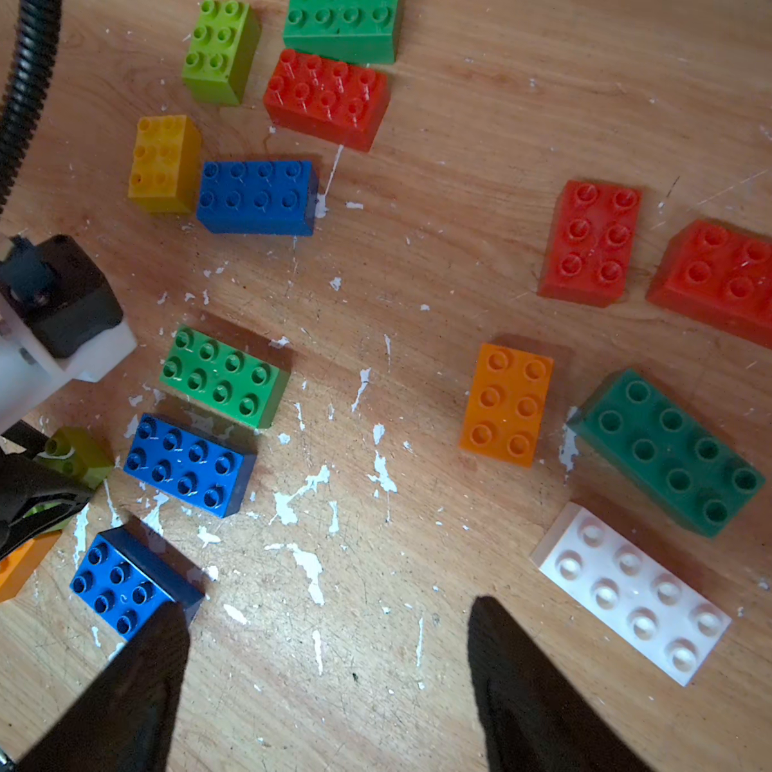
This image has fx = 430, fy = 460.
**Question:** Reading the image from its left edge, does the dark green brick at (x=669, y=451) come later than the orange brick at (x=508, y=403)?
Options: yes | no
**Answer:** yes

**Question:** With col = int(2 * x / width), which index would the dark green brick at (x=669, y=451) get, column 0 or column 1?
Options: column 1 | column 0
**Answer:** column 1

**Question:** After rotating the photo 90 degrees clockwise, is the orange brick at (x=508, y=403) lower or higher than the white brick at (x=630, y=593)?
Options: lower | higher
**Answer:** higher

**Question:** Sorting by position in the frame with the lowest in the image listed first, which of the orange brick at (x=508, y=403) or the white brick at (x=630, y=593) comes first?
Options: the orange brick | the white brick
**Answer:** the white brick

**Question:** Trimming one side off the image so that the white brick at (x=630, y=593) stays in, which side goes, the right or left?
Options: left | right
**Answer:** left

